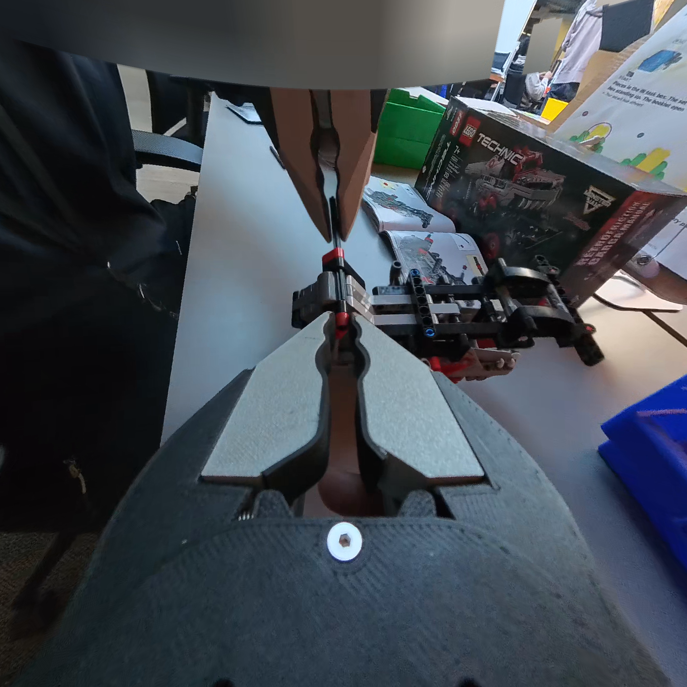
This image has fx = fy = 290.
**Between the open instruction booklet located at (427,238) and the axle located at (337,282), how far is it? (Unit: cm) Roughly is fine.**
~27 cm

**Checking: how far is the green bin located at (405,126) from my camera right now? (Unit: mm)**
The green bin located at (405,126) sits about 553 mm away.

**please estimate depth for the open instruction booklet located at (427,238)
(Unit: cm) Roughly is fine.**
It's 39 cm away.

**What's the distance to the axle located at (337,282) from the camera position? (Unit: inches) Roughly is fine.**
I'd estimate 6 in.

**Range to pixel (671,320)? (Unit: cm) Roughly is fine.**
Estimated at 41 cm.

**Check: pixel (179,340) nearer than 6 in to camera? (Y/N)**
N

